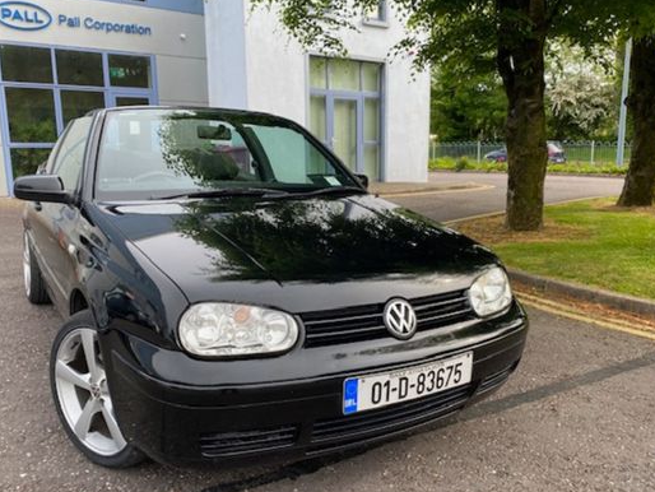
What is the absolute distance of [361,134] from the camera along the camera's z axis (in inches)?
699

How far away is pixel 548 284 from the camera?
5.57 m

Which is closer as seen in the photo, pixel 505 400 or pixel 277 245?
pixel 277 245

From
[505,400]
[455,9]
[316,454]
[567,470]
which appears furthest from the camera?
[455,9]

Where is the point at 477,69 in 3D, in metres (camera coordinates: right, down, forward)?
(2.20, -2.60, 8.76)

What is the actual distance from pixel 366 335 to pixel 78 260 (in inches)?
58.8

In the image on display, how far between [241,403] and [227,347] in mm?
200

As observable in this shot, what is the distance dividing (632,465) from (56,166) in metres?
4.01

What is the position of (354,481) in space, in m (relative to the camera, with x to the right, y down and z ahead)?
(0.11, 0.98, 2.43)

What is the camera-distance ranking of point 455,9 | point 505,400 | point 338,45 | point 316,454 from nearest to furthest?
point 316,454 → point 505,400 → point 455,9 → point 338,45

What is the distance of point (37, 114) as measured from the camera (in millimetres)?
14272

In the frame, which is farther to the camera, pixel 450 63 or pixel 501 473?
pixel 450 63

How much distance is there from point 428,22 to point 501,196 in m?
6.11

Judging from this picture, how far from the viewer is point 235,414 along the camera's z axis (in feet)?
6.46

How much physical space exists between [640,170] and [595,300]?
6799 millimetres

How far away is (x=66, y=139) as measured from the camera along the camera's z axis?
4288 mm

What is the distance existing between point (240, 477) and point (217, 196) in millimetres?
1437

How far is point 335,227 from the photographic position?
2.84 meters

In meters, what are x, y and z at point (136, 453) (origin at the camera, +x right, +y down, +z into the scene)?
(-0.77, 0.83, 2.34)

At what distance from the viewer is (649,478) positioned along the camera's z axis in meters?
2.51

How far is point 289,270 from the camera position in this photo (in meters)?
2.29

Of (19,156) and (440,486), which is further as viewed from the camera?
(19,156)

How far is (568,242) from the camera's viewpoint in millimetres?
7445
